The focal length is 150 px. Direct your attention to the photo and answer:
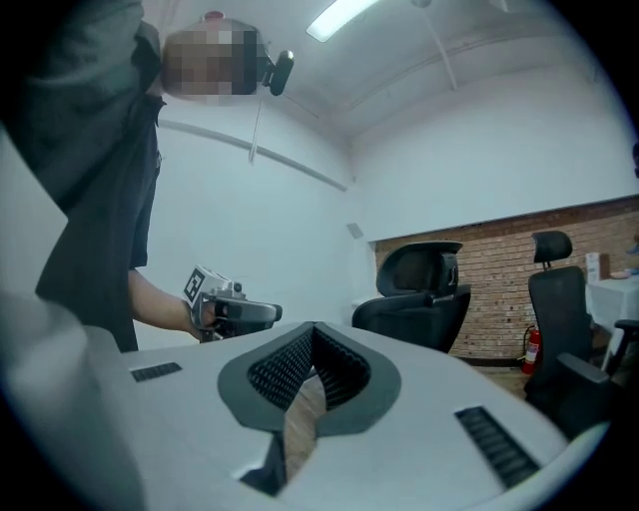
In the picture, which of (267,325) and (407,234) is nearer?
(267,325)

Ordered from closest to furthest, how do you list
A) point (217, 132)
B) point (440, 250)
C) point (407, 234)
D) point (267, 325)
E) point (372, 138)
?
point (267, 325) < point (440, 250) < point (217, 132) < point (407, 234) < point (372, 138)

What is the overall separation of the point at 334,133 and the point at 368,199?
3.784ft

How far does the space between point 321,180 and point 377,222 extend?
85.4cm

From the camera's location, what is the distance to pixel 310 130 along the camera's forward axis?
1.577m

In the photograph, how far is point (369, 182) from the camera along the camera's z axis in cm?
185.8

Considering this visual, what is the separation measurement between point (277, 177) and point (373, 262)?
1.543 metres

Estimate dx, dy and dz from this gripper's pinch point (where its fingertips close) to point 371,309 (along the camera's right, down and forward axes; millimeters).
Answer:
(153, 105, 280)

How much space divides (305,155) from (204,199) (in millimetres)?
1141

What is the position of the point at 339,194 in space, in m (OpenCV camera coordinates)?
(0.277, -0.761, 1.891)

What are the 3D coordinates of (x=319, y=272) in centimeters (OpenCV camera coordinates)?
(1.2, 21.4, 154.0)

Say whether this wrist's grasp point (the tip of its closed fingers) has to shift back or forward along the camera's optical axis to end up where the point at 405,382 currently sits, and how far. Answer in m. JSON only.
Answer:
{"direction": "back", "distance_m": 0.064}

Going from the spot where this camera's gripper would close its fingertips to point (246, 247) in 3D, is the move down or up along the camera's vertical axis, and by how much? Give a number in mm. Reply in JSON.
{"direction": "up", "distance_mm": 93}

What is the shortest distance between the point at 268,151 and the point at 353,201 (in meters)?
1.278

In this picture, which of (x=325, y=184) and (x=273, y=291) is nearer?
(x=273, y=291)

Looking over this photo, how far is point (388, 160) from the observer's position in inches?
64.78

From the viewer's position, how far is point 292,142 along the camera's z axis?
138.9 cm

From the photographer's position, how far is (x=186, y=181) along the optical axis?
789 mm

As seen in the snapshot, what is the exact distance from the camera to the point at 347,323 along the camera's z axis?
1.757 m

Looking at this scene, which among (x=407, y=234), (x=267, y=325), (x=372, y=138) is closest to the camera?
(x=267, y=325)

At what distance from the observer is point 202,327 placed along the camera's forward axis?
18.2cm

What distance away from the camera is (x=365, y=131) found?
187.1 cm

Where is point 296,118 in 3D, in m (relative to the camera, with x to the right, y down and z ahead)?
(-0.271, -1.602, 1.443)

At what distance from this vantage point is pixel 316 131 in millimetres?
1644

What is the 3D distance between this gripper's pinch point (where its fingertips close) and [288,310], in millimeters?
1268

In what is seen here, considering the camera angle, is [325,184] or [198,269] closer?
[198,269]

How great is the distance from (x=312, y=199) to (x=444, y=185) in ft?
4.640
